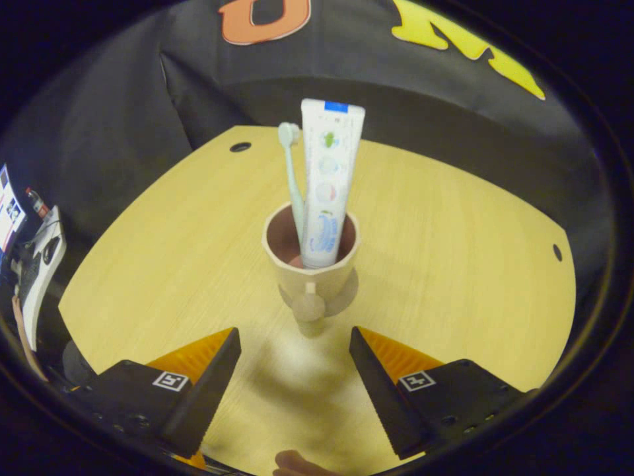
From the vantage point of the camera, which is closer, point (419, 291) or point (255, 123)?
point (419, 291)

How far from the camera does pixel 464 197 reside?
0.372 metres

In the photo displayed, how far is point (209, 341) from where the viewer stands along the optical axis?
0.377 feet

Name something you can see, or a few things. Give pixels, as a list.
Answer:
- top-heavy cup (311,284)

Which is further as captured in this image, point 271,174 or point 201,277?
point 271,174

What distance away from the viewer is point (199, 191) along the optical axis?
0.396 m

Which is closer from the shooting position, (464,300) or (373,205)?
(464,300)

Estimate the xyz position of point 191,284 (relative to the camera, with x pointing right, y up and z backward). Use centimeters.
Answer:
(-18.1, -7.4, -27.1)

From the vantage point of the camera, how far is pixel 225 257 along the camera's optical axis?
0.298 m

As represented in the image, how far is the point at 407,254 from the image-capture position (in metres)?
0.295

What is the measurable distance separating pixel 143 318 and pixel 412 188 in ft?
1.738

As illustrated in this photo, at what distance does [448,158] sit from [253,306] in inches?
18.94

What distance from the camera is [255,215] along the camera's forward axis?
1.136 feet

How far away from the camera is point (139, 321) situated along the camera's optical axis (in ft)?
0.743

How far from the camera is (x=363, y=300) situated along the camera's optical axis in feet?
0.841

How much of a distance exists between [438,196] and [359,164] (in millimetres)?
173

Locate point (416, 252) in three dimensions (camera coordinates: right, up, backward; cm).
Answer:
(14.7, -2.0, -29.8)

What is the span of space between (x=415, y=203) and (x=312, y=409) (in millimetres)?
384
